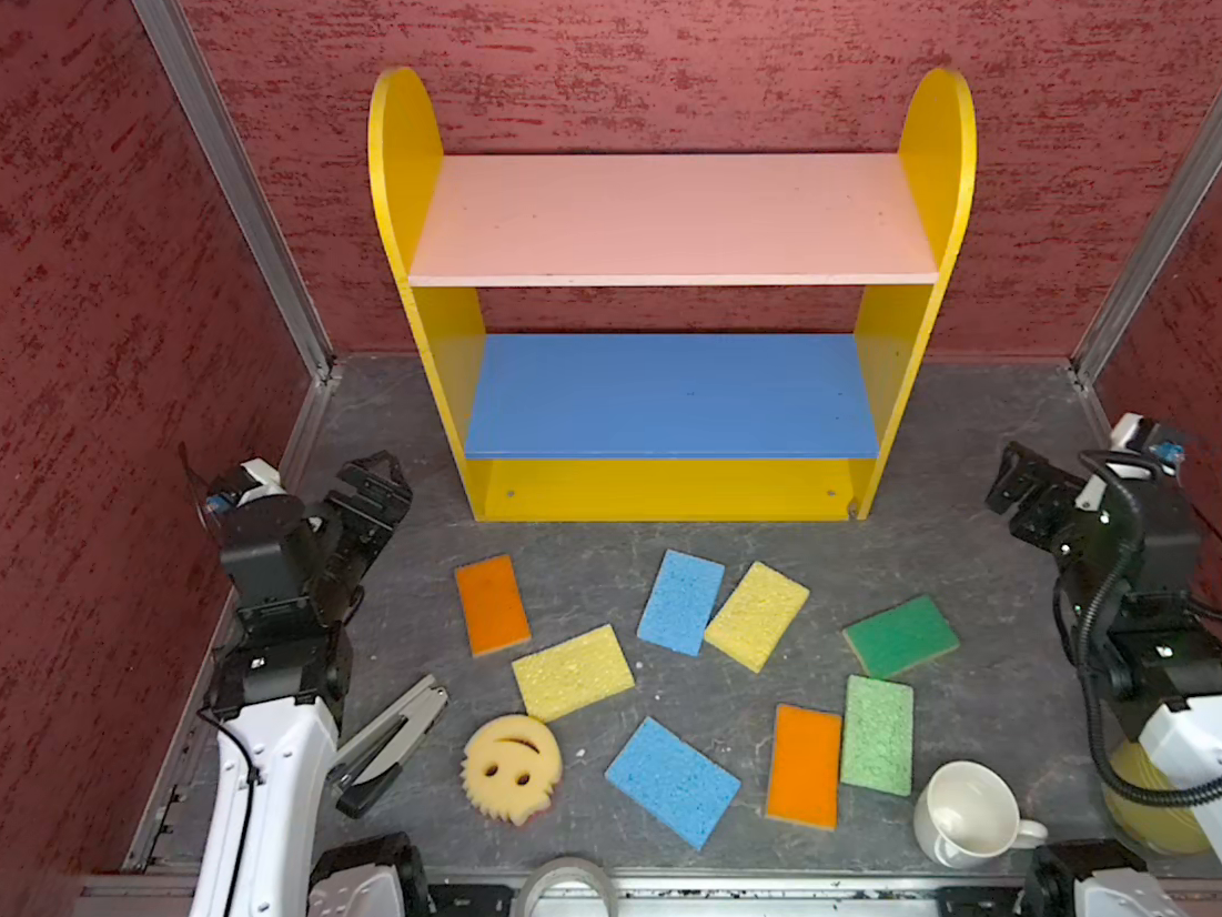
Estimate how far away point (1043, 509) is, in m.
0.69
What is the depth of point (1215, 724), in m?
0.52
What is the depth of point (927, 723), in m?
0.88
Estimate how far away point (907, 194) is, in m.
0.83
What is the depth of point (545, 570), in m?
1.00
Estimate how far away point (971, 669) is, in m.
0.93
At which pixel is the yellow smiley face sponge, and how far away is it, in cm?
(516, 753), 82.7 cm
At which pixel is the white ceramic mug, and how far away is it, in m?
(963, 809), 0.817 m
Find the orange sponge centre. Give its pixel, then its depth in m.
(805, 755), 0.850 m
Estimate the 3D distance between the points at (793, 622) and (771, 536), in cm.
12.4
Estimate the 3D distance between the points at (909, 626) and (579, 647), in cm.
38.5
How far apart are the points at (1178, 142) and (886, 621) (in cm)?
69.6
